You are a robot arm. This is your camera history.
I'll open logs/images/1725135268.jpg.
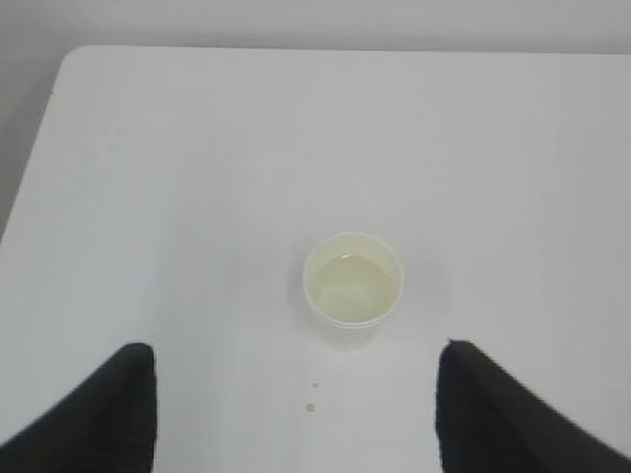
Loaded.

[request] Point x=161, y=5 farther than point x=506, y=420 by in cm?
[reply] 55.2 cm.
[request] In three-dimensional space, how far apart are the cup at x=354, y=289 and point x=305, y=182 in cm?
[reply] 12.8 cm.
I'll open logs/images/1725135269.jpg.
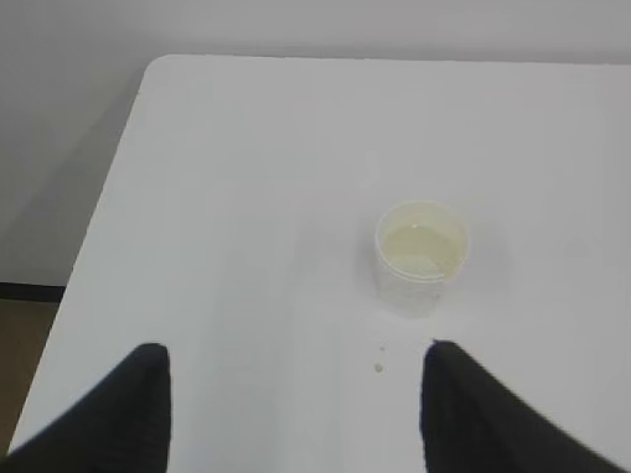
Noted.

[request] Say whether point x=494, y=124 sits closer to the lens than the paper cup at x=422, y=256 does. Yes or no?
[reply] No.
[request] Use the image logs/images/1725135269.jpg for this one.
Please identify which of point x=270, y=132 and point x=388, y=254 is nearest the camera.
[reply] Point x=388, y=254.
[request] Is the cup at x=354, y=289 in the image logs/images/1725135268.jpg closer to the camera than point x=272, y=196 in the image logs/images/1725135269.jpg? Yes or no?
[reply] Yes.
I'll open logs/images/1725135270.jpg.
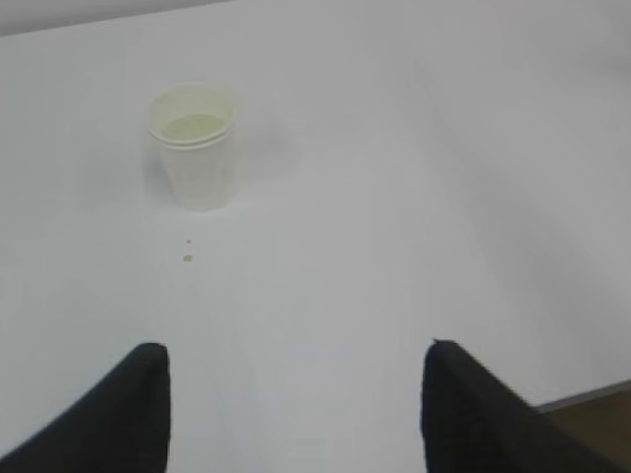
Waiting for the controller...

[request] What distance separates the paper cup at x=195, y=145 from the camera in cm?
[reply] 45.4 cm.
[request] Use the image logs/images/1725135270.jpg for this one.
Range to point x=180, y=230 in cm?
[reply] 50.6 cm.
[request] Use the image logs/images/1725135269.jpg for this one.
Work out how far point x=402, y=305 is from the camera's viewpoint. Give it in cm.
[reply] 51.0 cm.
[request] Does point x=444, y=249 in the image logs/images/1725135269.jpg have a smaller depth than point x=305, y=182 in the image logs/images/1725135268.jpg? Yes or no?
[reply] Yes.
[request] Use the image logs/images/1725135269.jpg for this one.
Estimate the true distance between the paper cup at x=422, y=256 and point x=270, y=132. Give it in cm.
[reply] 23.5 cm.
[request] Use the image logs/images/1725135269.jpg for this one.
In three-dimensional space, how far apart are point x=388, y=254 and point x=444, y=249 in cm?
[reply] 4.6 cm.
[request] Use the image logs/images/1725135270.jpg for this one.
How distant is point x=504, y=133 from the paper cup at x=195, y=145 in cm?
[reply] 29.6 cm.
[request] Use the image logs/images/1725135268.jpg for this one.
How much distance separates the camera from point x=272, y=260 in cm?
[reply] 54.5 cm.
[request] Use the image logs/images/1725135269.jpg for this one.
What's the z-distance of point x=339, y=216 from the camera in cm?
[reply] 59.6 cm.
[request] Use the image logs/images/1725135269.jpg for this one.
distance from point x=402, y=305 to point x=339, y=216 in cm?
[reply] 12.5 cm.
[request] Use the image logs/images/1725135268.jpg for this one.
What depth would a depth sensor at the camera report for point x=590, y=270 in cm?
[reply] 54.2 cm.
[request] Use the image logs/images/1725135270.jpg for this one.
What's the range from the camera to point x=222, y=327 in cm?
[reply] 44.3 cm.
